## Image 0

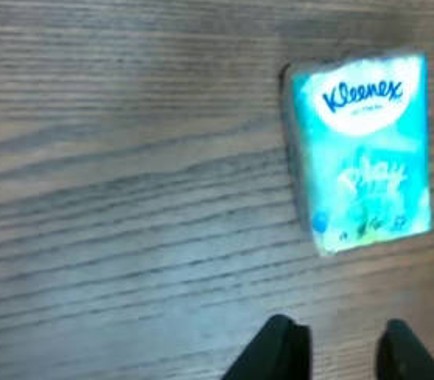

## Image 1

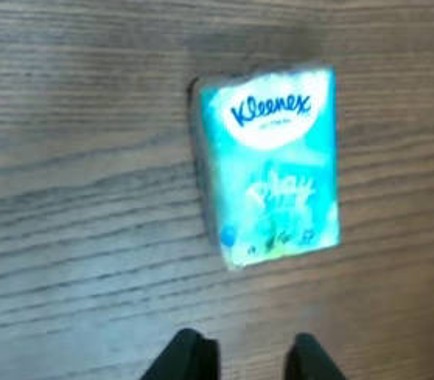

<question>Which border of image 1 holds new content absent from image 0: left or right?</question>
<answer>right</answer>
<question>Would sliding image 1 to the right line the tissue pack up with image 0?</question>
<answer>yes</answer>
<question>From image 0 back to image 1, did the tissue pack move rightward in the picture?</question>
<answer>no</answer>
